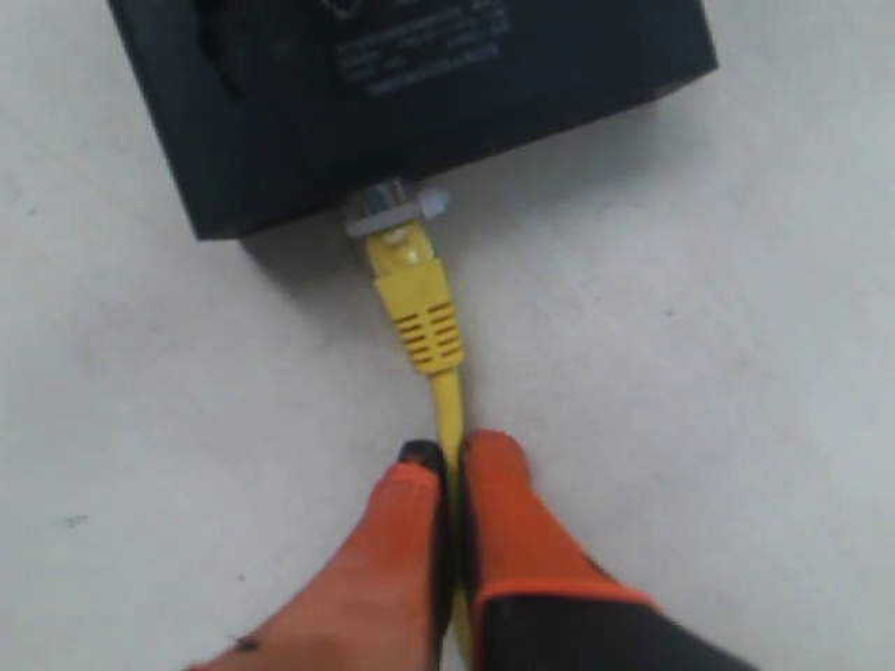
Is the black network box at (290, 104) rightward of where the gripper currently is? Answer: no
